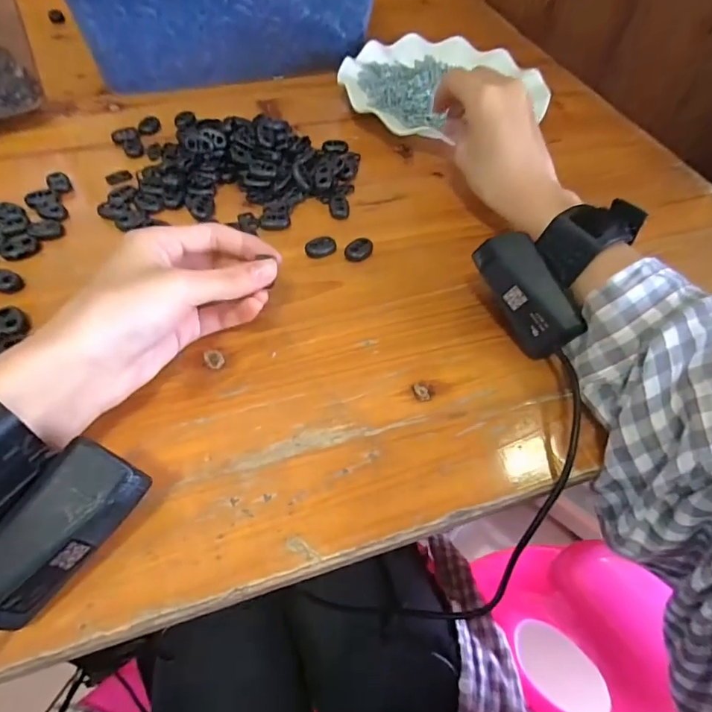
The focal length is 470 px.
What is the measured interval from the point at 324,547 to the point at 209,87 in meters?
0.43

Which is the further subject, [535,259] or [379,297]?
[379,297]

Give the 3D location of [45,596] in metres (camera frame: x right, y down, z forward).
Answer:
(-0.119, 0.092, 0.179)

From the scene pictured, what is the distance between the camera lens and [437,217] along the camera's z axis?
0.35 m

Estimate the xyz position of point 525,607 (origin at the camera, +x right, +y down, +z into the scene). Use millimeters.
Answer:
(164, 243, 450)

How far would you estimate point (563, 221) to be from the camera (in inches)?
11.03

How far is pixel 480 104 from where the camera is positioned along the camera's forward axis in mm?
306

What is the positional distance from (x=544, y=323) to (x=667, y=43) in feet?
1.39

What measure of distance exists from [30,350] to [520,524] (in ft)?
3.14

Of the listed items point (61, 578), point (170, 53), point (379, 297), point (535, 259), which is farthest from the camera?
point (170, 53)

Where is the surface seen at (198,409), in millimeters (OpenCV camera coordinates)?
(-83, 28, 246)

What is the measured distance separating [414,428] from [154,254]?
15.8 cm

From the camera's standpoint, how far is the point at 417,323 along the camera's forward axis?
289 mm

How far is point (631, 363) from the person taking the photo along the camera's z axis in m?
0.23

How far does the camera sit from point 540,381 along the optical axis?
0.27 meters

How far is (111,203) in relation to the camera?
332 millimetres

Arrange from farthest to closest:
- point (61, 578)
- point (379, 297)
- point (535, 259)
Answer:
point (379, 297)
point (535, 259)
point (61, 578)

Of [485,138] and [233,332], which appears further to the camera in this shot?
[485,138]

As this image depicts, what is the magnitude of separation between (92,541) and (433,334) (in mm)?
201

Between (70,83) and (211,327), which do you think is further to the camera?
(70,83)

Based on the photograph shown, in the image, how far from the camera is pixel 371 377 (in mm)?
264

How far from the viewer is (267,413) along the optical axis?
24.6 cm

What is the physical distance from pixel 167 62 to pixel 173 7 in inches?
1.77
